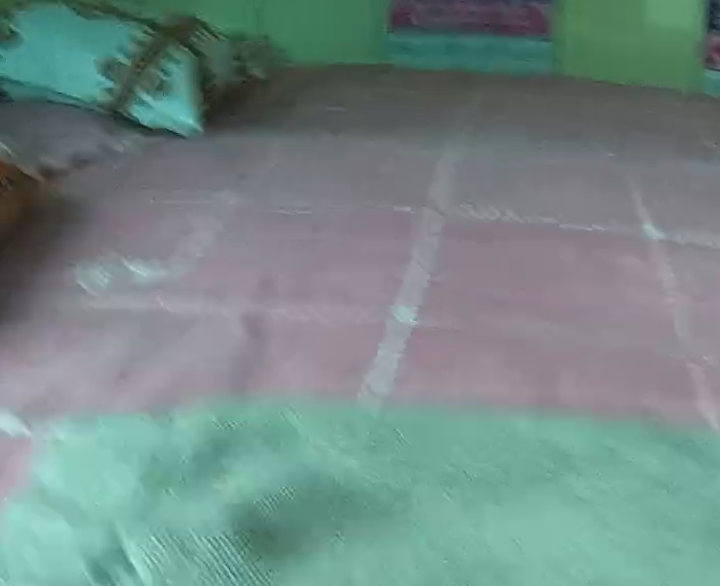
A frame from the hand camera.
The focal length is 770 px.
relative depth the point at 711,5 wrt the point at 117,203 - 1105 mm
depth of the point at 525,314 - 381 mm
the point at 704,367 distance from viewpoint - 335 mm
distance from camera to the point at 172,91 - 814 mm
